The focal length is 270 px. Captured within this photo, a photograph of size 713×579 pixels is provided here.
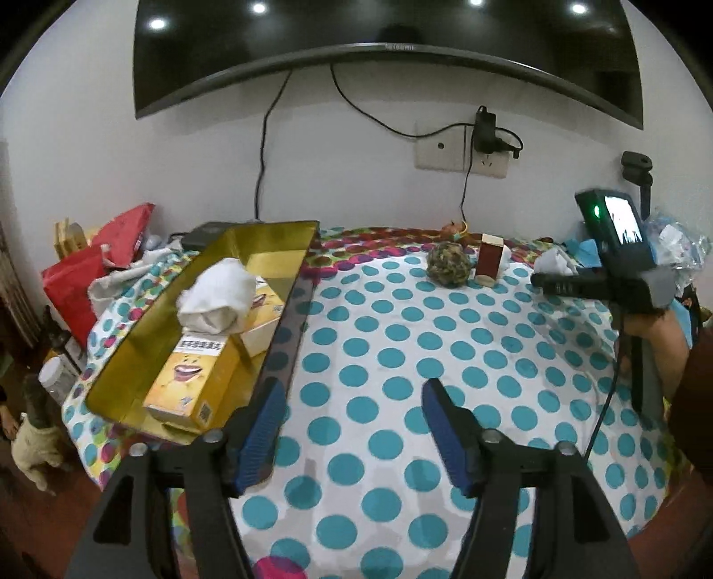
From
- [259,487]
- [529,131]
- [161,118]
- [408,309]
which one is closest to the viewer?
[259,487]

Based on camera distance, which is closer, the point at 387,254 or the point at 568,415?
the point at 568,415

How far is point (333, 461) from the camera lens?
16.4cm

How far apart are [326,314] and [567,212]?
525 millimetres

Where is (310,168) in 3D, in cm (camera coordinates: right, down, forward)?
(-7.4, -25.1, 44.6)

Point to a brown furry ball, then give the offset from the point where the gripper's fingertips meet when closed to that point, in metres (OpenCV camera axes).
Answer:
[448, 263], offset (0.113, -0.086, 0.172)

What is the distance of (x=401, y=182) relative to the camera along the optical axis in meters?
0.442

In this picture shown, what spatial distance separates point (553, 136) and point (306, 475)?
0.612 metres

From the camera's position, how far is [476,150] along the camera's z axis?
1.191 feet

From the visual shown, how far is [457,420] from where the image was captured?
8.2 centimetres

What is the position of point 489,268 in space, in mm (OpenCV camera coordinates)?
(171, -48, 309)

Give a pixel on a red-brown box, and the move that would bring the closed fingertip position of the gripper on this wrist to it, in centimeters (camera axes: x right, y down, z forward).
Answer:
[490,256], offset (16.9, -9.6, 16.8)

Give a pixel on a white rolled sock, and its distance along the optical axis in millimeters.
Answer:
(219, 296), 197 millimeters

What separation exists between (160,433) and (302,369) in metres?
0.141

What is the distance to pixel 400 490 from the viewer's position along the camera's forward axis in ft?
0.474

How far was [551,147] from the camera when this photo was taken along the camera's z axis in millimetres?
341

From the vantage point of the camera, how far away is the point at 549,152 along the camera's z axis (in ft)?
1.142

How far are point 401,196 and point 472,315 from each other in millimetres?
277

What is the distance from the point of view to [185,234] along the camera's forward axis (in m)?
0.485

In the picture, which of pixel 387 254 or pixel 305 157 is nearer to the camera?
pixel 387 254

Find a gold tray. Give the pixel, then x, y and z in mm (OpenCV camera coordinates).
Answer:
(272, 243), at (-121, -98, 399)
